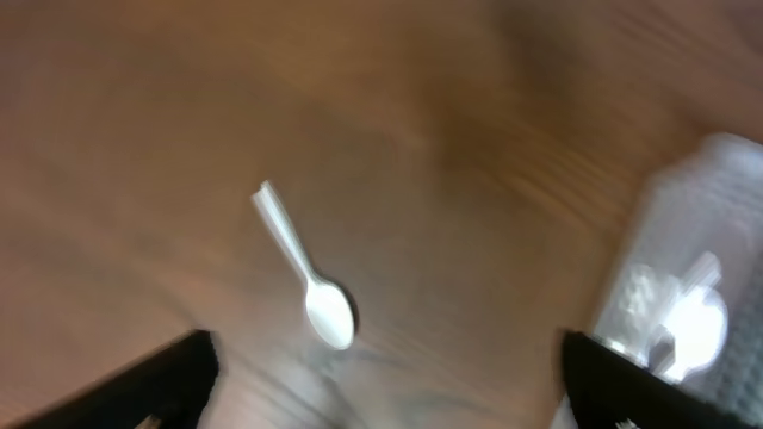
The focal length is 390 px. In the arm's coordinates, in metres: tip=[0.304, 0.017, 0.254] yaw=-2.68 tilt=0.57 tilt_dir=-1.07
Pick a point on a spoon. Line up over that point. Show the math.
Spoon: at (327, 304)
Going straight down, the gripper lands at: (390, 282)
Error right in the image ≈ -0.057 m
Error up in the image ≈ -0.020 m
Image right, in the arm's axes = (cos(yaw), sin(yaw)) = (cos(-2.68), sin(-2.68)) = (-0.895, -0.445)
Image up, in the arm's axes = (-sin(yaw), cos(yaw)) = (0.445, -0.895)
Move = error right × image right + error up × image up = -0.057 × (-0.895, -0.445) + (-0.020) × (0.445, -0.895) = (0.042, 0.043) m
Goal = tip + move = (0.304, 0.017) + (0.042, 0.043) = (0.346, 0.060) m
Distance to move = √(0.042² + 0.043²) = 0.060 m
Lined up to begin with (within 0.02 m)? 0.060 ≥ 0.02, so no
